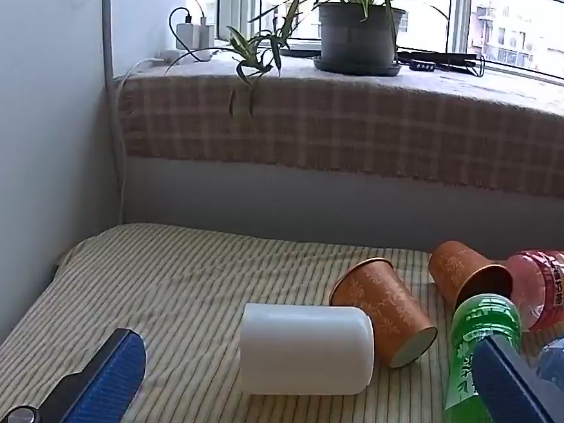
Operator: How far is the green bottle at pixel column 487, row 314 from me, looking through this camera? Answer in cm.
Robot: Close to 30.1 centimeters.
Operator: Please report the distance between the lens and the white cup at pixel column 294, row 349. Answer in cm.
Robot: It's about 26.9 centimeters away.
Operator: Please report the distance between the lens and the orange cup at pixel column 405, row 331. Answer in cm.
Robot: The orange cup at pixel column 405, row 331 sits about 30.3 centimeters away.
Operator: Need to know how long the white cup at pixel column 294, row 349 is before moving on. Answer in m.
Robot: Estimated 0.096 meters.
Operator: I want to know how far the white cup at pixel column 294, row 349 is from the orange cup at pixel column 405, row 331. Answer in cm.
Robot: Around 9.4 centimeters, point to point.
